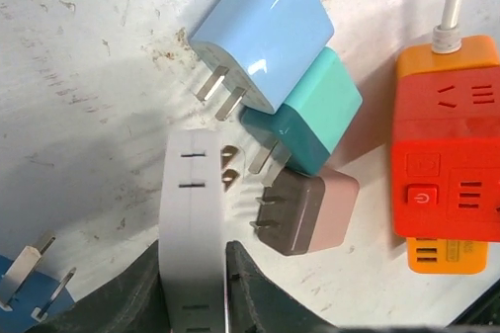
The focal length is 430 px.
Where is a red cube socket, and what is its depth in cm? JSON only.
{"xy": [473, 138], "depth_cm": 17.0}
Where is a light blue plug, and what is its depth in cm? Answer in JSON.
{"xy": [264, 33], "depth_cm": 15.3}
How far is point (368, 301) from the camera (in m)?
0.330
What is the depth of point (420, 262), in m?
0.297
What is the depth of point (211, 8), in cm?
16.7
